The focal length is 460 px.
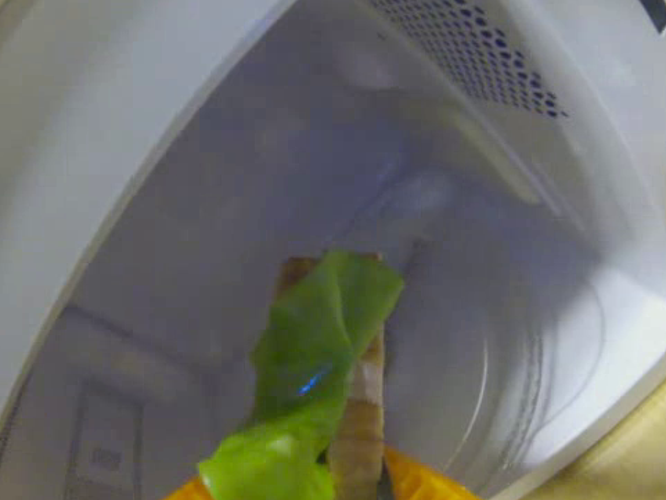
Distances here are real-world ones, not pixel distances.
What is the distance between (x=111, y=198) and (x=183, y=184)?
25.7 cm

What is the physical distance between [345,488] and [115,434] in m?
0.230

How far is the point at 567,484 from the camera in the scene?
161 mm

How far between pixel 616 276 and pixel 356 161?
22.1cm

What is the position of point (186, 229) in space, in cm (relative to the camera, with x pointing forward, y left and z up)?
(30.7, 10.5, 1.7)

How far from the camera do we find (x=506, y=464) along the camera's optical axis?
0.517 ft

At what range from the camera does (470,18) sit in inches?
3.60

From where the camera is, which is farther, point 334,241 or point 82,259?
point 334,241

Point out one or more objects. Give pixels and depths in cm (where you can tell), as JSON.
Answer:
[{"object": "food", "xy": [310, 405], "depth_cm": 10.5}, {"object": "microwave", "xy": [200, 100]}]

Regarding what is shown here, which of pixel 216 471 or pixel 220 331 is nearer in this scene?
pixel 216 471

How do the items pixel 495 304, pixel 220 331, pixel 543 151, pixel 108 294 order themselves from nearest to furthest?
pixel 543 151, pixel 495 304, pixel 108 294, pixel 220 331

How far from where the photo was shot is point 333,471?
4.21 inches

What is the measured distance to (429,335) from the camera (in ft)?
0.787

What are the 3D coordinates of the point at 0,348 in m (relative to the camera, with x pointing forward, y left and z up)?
(0.061, 0.059, -0.020)

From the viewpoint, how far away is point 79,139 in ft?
0.167

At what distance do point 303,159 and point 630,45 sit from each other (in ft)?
0.891

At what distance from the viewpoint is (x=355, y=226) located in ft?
1.149

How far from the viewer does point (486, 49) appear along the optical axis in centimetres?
10.1
